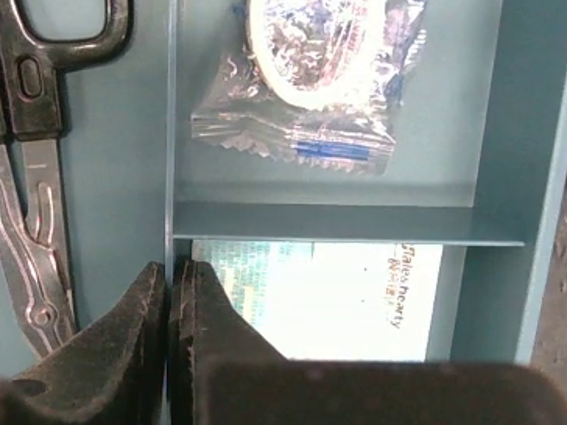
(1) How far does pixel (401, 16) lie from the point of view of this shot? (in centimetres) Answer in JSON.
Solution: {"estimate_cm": 13.5}
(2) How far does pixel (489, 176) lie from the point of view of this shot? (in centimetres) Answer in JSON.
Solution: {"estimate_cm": 14.2}
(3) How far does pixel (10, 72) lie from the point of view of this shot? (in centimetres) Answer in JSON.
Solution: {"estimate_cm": 12.9}
